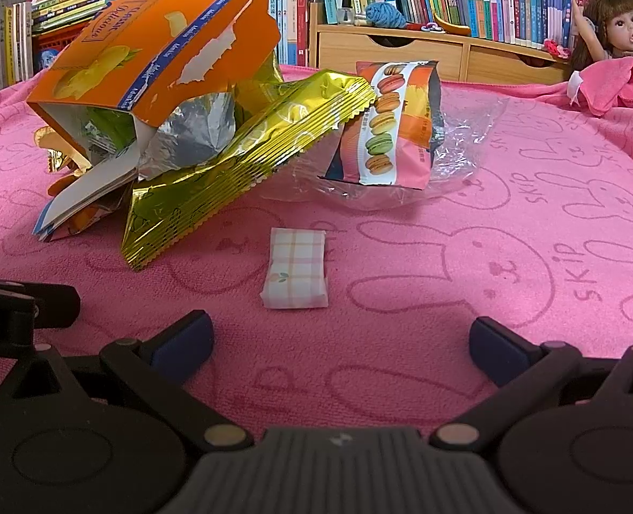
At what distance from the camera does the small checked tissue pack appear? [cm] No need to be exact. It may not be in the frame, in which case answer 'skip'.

~17 centimeters

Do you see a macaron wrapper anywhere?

Yes

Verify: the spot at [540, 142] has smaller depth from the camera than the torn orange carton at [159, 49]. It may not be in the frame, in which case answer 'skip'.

No

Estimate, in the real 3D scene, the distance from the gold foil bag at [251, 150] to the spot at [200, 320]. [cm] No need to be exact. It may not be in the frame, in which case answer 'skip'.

~8 centimeters

